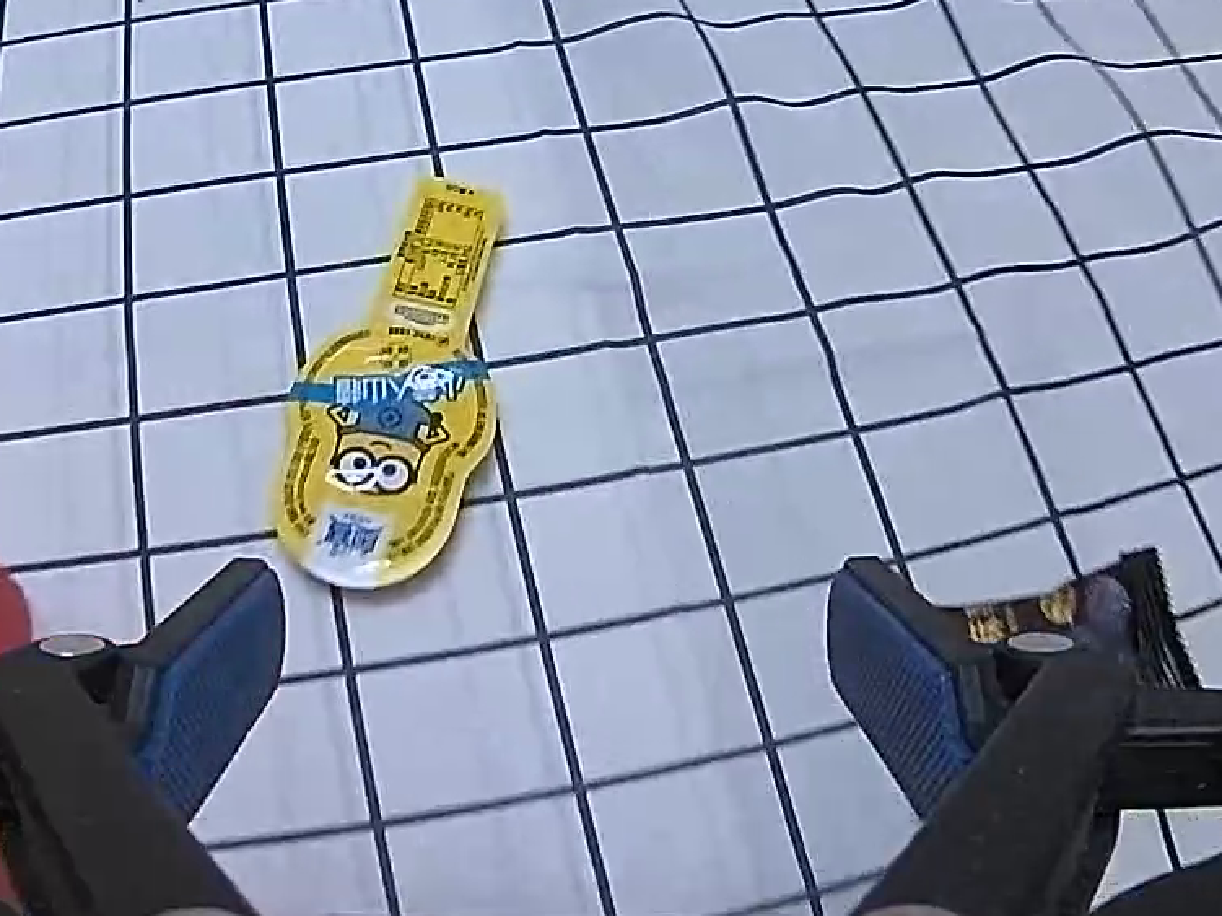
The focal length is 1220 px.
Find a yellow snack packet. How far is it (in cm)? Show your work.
Position in the image: (394, 414)
Opposite edges: (318, 345), (496, 427)
Size in the image = sqrt((496 - 318)**2 + (427 - 345)**2) = 196 px
Real size ~ 5.0 cm
Distance = focal length * real size / size in the image = 1220 * 5.0 / 196 = 31.1 cm
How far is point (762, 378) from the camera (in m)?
0.32
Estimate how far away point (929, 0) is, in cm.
40.7
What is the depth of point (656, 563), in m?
0.29
